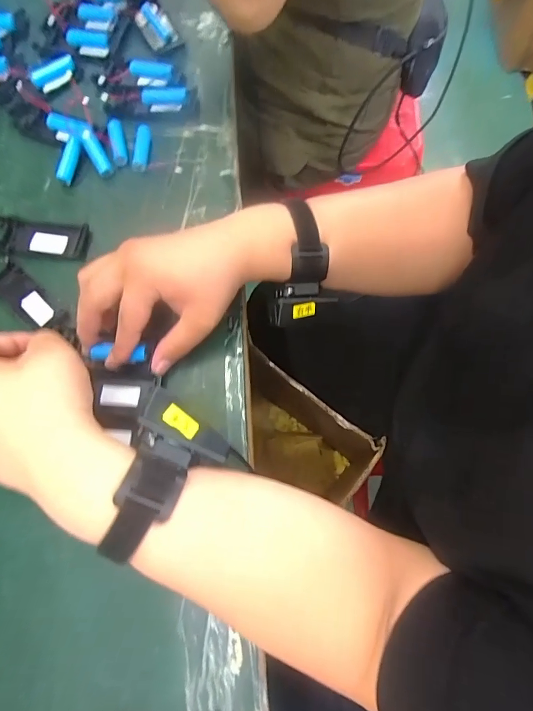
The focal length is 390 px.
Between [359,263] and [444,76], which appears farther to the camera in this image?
[444,76]

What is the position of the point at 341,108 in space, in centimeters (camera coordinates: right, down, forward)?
(12.4, -38.6, 64.7)

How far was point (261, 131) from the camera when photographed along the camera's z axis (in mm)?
702

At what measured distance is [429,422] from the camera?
1.098 ft

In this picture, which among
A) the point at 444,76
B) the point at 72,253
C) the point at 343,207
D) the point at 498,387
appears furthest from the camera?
the point at 444,76

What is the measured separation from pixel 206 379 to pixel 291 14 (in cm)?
53.2

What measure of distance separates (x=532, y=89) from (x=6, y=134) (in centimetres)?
172.1

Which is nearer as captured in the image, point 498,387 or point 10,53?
point 498,387

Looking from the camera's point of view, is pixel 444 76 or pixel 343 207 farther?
pixel 444 76

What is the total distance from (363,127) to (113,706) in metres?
0.805

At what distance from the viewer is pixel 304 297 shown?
38.5 cm

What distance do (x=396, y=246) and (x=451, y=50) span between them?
1.344 metres

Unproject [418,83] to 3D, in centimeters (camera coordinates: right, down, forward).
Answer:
(26.5, -45.9, 69.0)

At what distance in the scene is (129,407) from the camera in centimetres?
35.2

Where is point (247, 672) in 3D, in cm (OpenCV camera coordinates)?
(-1.3, 24.0, 27.7)

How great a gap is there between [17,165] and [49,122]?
6.0cm

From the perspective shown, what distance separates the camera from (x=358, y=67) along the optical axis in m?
0.604

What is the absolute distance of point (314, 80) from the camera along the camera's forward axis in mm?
619

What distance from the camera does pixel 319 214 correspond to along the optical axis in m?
0.372

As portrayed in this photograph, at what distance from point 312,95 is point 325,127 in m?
0.050

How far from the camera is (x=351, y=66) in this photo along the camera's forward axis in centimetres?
60.0

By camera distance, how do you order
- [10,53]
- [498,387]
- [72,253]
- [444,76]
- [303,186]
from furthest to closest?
[444,76] → [303,186] → [10,53] → [72,253] → [498,387]

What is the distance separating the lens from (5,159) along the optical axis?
476mm
